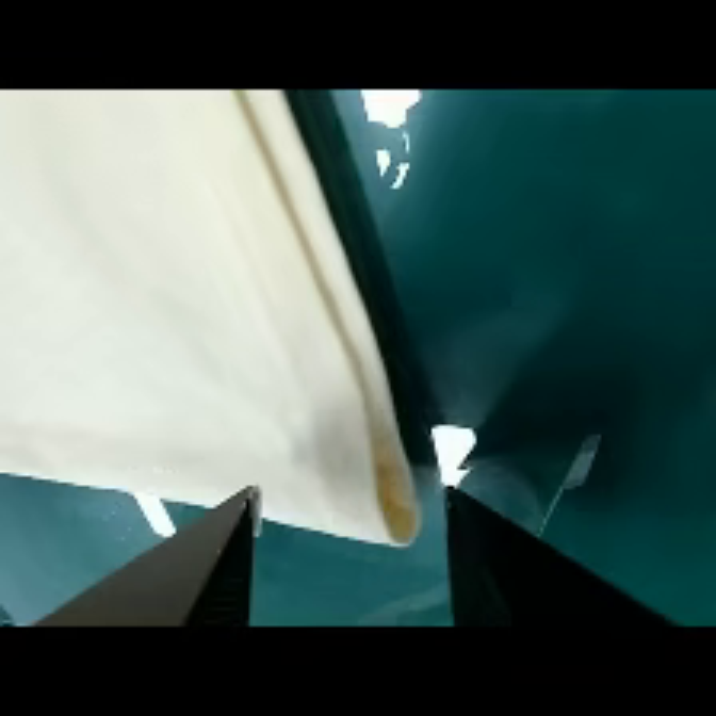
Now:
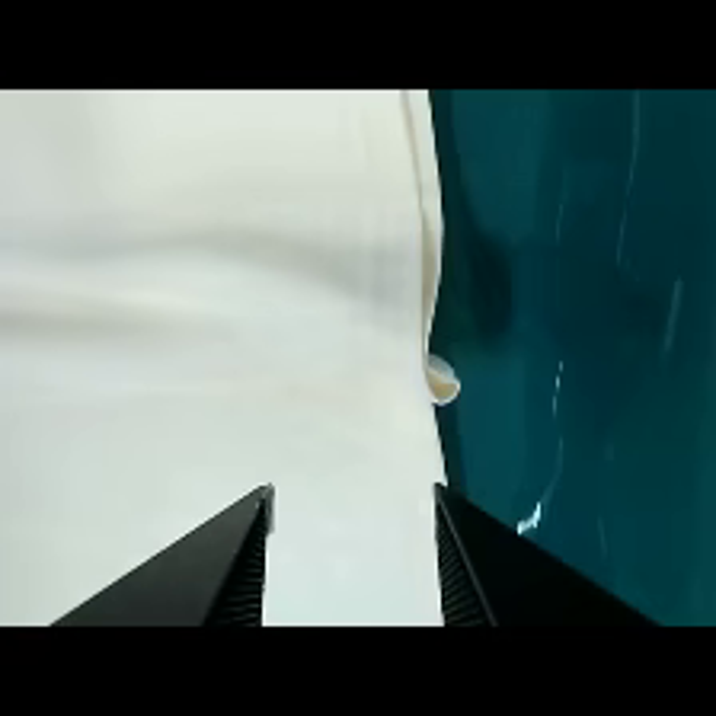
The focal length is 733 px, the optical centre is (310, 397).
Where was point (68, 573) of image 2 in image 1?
out of view
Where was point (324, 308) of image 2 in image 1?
out of view
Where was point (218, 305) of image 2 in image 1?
out of view
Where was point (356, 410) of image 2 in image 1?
out of view
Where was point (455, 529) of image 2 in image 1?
on the gripper
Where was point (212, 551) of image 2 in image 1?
on the gripper
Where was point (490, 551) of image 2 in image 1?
on the gripper
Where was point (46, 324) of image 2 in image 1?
out of view
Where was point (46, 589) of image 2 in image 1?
out of view
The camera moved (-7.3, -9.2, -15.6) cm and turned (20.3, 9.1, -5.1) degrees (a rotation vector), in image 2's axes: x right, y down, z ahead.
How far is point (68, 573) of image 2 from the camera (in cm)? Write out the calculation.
In image 1: out of view, so can't triangulate
Depth by eye ≈ 33.4 cm
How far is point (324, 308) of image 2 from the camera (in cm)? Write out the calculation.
In image 1: out of view, so can't triangulate
Depth by eye ≈ 24.8 cm
